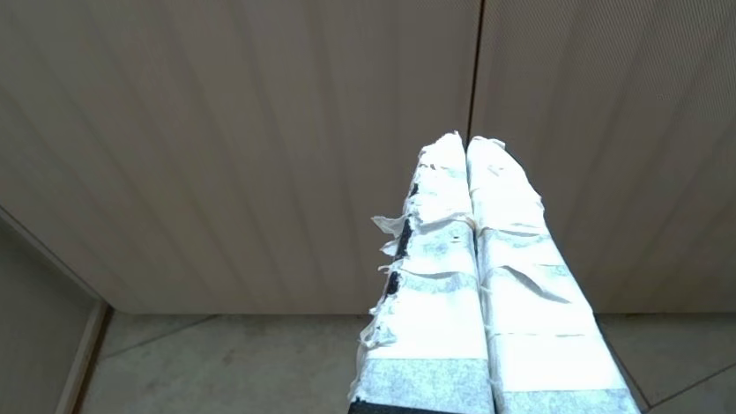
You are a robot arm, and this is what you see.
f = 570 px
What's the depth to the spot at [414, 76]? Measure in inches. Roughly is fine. 15 inches
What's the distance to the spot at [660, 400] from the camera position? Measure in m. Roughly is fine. 0.71 meters
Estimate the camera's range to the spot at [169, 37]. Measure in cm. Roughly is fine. 37 centimeters
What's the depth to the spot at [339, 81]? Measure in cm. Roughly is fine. 39 centimeters
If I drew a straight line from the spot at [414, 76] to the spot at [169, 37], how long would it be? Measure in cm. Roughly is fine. 16 centimeters
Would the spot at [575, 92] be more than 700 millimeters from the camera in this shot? No
